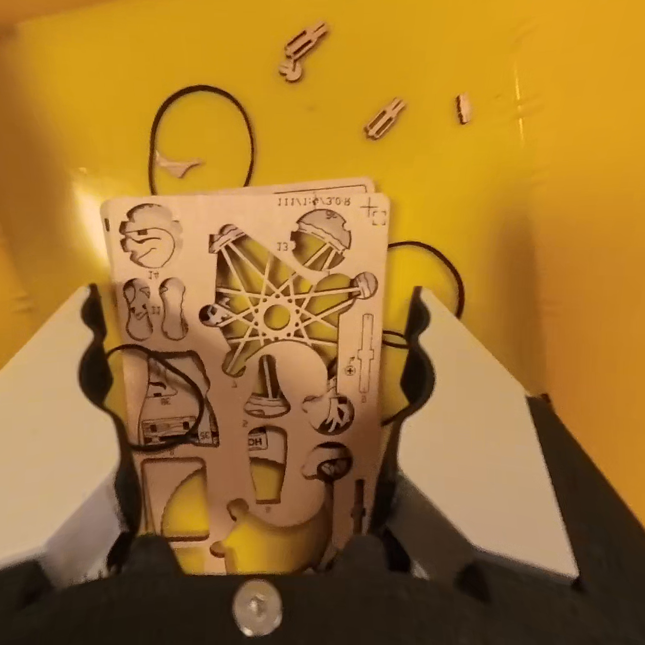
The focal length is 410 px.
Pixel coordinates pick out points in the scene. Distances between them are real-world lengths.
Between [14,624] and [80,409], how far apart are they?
39 millimetres

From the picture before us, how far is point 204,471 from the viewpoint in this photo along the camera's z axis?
15.4 cm

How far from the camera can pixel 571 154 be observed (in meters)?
0.138

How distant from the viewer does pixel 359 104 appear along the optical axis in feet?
0.466

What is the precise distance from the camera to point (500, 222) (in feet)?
0.516

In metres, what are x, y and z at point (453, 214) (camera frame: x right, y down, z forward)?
(0.044, -0.038, 0.154)

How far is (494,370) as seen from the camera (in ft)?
0.331

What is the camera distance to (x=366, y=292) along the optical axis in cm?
14.6

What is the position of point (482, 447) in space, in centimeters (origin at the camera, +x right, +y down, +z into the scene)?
(2.8, 2.3, 8.1)

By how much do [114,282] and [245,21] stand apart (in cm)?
9.5

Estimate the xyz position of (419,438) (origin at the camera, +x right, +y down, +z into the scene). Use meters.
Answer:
(0.017, 0.021, 0.081)

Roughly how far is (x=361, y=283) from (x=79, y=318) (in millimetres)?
89

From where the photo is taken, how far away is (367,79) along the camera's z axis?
5.54 inches

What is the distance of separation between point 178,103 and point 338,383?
0.110 meters

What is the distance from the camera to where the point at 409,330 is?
0.451ft

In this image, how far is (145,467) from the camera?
0.486 feet
